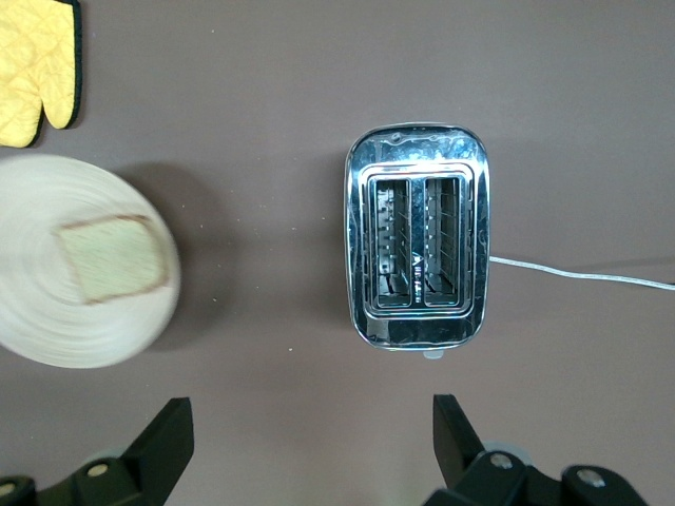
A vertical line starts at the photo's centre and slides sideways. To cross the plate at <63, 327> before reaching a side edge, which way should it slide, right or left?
left

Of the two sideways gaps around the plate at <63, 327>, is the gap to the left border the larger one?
no

